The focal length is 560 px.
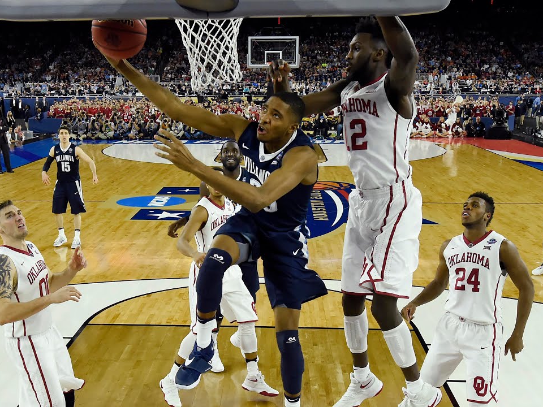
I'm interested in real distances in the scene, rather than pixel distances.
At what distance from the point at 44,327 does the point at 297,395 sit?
155 cm

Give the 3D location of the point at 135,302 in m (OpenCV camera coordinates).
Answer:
(-1.44, 1.05, 5.92)

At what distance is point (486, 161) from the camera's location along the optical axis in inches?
658

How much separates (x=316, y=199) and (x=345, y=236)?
25.1 ft

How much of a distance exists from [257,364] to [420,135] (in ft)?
68.1

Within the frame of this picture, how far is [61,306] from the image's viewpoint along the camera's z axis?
226 inches

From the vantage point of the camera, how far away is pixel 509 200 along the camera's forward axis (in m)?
11.5

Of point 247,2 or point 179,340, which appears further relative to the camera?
point 179,340

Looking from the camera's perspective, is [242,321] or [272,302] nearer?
[272,302]

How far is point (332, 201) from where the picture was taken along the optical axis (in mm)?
11105

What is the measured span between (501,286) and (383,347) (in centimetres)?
164

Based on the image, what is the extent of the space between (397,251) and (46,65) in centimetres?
3517

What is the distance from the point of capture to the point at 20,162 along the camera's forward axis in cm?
1643

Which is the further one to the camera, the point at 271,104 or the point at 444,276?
the point at 444,276

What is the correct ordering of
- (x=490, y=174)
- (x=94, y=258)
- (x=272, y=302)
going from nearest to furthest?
(x=272, y=302) → (x=94, y=258) → (x=490, y=174)

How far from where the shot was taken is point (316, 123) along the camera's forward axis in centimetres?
2285

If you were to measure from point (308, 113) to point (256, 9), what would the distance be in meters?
0.92

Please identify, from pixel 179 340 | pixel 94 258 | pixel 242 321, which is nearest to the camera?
pixel 242 321

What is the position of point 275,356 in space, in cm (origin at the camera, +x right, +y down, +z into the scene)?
(3, 129, 473)

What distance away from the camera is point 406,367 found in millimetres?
3570

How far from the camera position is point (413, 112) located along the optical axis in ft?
11.2

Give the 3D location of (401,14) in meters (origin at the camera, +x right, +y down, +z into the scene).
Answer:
(0.60, -0.88, 2.64)

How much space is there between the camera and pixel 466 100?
2536cm
